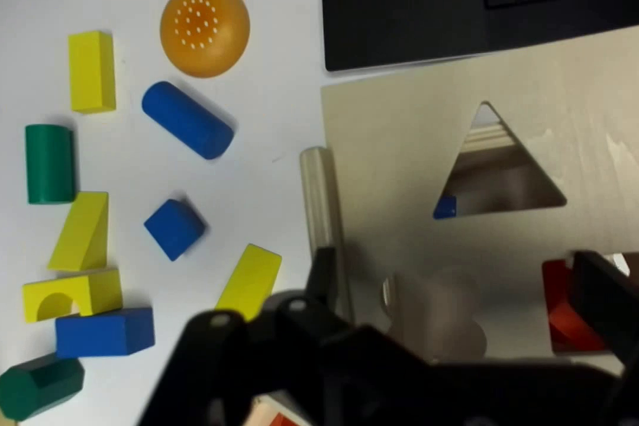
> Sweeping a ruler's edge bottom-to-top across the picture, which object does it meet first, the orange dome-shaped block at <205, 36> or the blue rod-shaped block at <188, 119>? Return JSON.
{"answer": "the blue rod-shaped block"}
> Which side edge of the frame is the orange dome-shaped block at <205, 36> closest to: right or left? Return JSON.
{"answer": "left"}
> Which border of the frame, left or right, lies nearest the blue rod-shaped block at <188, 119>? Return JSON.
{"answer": "left"}
